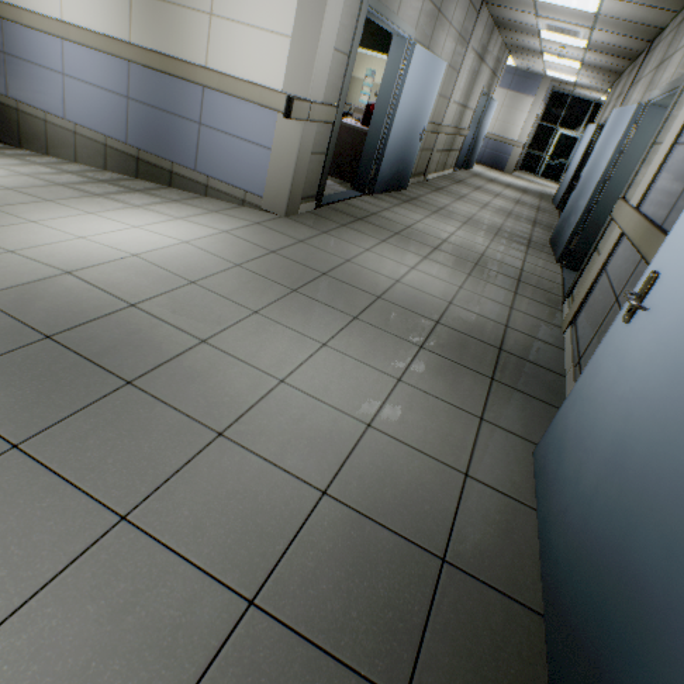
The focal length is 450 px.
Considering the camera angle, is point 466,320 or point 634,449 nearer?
point 634,449

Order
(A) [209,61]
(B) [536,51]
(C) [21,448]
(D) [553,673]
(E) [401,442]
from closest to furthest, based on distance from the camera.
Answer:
(D) [553,673]
(C) [21,448]
(E) [401,442]
(A) [209,61]
(B) [536,51]

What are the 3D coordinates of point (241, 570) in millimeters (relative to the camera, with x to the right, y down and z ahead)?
(-316, 719, 1445)

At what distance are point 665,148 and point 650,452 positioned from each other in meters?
3.01

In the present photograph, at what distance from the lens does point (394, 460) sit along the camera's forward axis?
204 centimetres

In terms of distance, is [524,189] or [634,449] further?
[524,189]

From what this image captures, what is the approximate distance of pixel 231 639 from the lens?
4.18 feet

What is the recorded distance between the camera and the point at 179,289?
9.39ft

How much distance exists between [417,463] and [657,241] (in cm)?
179

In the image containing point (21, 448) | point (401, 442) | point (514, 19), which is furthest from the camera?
point (514, 19)

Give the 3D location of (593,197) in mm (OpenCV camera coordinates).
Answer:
(3202, -1844, 5651)

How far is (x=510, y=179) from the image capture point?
15.2 m

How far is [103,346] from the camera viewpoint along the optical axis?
2.19m

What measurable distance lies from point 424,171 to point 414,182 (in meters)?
0.65

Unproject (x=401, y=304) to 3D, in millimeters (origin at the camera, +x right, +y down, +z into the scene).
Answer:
(478, -302, 3574)

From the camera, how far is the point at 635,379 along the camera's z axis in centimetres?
155

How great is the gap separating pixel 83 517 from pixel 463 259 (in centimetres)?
457

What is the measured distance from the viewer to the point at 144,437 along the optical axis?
5.89 feet

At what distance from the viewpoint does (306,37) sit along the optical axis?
3.98 m

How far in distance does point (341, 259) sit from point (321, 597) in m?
3.08

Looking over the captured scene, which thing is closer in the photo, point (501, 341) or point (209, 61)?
point (501, 341)

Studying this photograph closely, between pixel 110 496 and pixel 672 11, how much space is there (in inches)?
328

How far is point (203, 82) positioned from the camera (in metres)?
4.52
